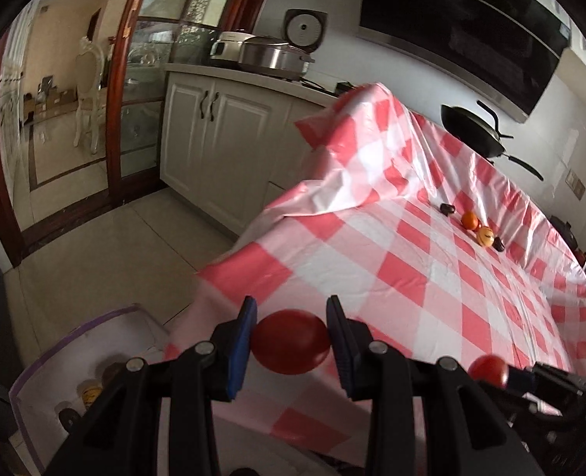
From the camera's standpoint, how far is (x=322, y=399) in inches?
4.63

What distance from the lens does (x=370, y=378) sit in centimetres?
6.4

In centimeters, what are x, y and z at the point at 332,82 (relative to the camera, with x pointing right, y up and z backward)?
(20.5, 81.3, -104.5)

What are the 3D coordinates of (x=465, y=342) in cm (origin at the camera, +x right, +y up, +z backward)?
(17.1, -10.1, -17.4)

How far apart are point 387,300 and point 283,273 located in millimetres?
94

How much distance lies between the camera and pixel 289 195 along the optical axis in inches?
9.85

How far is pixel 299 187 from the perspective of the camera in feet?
0.825

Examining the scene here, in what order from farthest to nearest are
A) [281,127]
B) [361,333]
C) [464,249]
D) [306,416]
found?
1. [281,127]
2. [464,249]
3. [306,416]
4. [361,333]

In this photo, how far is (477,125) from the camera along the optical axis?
0.550 meters

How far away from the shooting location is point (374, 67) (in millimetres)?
924

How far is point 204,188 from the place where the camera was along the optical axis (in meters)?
1.100

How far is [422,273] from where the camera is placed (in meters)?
0.239

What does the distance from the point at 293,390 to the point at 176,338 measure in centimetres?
8.2

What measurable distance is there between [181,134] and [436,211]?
115.4 cm

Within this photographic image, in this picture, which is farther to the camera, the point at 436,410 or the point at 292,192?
the point at 292,192

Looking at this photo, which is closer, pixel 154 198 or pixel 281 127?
pixel 281 127

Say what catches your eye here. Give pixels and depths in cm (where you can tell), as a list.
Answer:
- white bin [42, 373]
- black pan [472, 131]: 58.5 cm
- checked tablecloth [429, 268]: 25.5 cm
- red tomato [292, 348]: 8.9 cm

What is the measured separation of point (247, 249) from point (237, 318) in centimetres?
9.3
